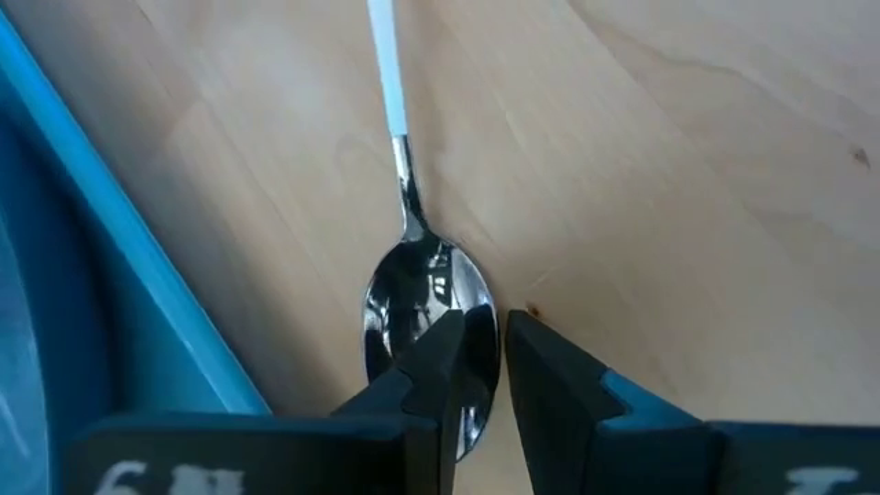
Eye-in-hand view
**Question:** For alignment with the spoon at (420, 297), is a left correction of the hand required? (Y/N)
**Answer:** Y.

